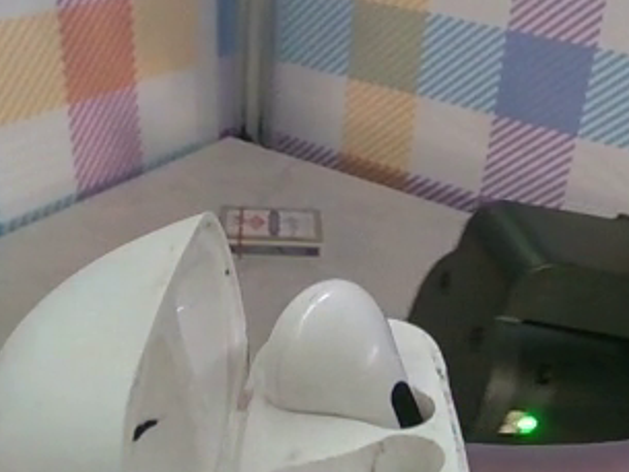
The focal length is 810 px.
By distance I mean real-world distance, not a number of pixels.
- spatial distance the point at (493, 13) to the point at (48, 83): 42.1 centimeters
- the point at (518, 231) depth (from camera): 20.4 centimeters
- farther one between the point at (564, 256) and the point at (493, 13): the point at (493, 13)
